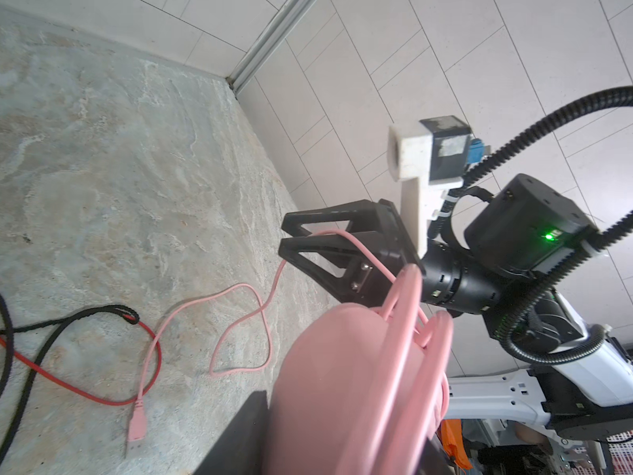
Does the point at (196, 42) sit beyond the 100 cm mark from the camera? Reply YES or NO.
NO.

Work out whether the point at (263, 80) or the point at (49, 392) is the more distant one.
The point at (263, 80).

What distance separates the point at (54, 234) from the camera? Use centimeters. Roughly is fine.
About 30 cm.

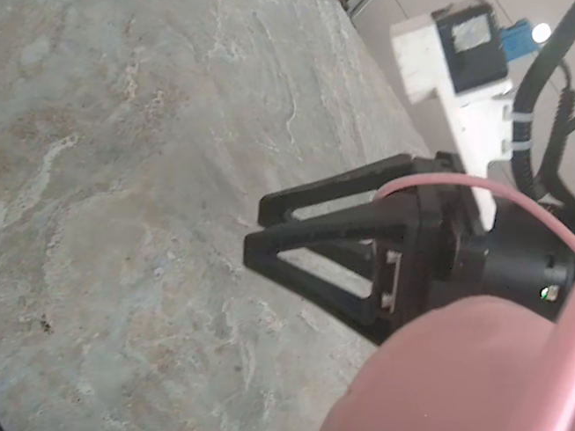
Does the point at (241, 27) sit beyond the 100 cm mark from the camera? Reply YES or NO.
NO.

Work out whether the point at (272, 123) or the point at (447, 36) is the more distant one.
The point at (272, 123).

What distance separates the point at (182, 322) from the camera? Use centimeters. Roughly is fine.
About 44 cm.

